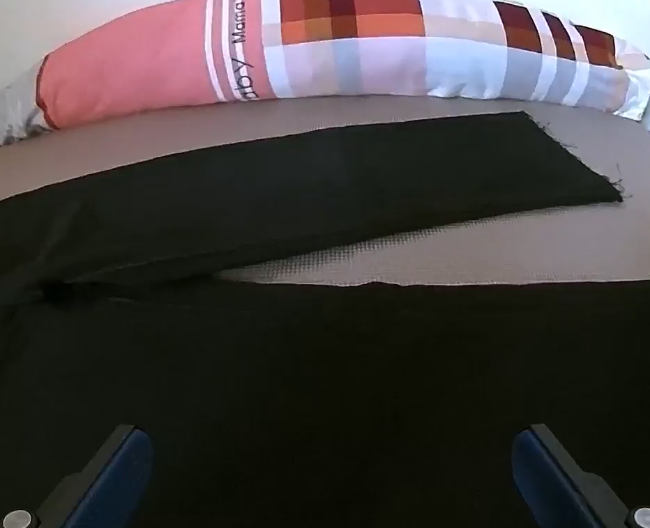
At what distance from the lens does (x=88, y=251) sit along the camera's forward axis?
1.007 ft

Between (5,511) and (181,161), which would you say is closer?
(5,511)

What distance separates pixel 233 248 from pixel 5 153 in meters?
0.538

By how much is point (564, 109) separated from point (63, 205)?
636mm

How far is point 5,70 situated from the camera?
550 mm

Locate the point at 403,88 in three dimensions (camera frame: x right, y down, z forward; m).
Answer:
(0.098, -0.225, 0.511)

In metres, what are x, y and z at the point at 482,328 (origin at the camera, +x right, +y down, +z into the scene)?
(0.096, 0.038, 0.249)

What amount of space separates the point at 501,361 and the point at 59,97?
0.652 meters

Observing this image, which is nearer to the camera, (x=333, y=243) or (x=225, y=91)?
(x=333, y=243)

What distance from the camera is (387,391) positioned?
0.728ft

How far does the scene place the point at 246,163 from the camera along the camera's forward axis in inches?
15.81

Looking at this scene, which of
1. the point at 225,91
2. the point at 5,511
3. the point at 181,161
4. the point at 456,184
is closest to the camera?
the point at 5,511

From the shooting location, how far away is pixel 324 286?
0.281 meters

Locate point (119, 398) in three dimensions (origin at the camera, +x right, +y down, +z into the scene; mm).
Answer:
(-121, 76, 223)

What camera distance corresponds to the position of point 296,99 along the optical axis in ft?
1.739

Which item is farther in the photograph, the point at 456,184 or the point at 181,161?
the point at 181,161

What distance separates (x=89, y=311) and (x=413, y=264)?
231mm

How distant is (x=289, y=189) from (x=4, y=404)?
279 millimetres

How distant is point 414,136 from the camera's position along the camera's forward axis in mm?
429

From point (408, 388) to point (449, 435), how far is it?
0.115 feet

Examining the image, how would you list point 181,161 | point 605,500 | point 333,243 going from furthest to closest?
point 181,161, point 333,243, point 605,500

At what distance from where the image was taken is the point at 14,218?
0.376 m

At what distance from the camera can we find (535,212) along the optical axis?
0.341 metres
